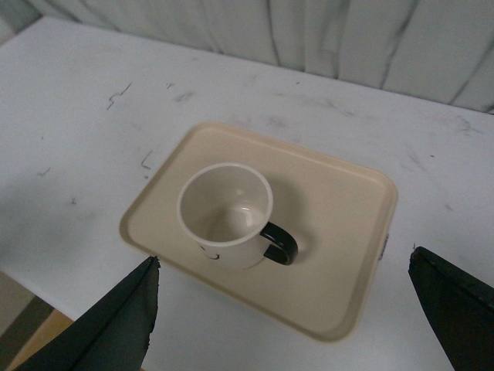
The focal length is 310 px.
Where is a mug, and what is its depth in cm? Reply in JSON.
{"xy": [225, 201], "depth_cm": 37.0}
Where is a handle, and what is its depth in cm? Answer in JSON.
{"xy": [283, 251], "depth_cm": 29.0}
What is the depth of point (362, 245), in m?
0.345
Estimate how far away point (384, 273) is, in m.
0.328
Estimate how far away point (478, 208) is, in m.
0.355
